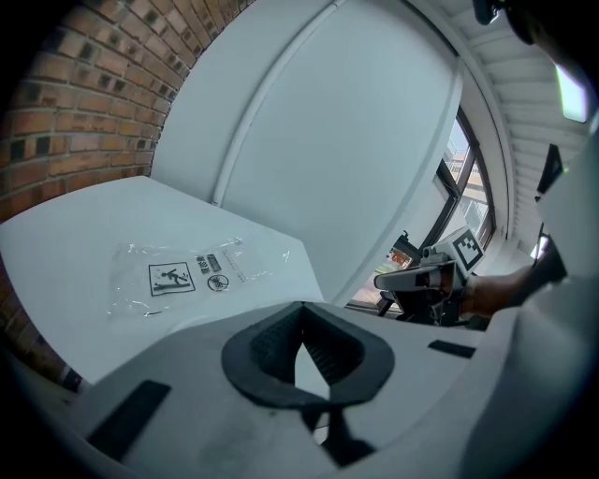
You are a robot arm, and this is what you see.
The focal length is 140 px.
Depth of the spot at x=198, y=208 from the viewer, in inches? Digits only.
17.7

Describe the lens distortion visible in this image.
Strong fisheye distortion, dark corners

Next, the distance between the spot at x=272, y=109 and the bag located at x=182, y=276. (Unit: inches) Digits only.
26.2

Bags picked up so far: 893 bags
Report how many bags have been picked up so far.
893 bags

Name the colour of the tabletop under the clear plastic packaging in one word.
White

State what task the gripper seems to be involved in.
Handling a clear plastic bag

